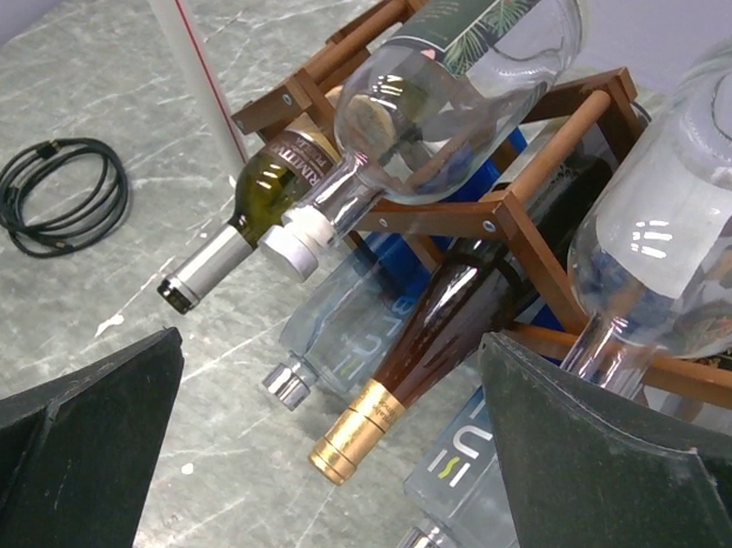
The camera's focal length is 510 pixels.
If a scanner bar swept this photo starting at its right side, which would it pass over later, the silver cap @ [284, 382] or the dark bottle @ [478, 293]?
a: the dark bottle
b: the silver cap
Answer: b
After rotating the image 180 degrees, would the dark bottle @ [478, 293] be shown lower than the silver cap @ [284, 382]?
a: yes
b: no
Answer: a
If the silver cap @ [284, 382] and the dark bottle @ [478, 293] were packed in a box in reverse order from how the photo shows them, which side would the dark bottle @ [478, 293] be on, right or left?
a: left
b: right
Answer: a
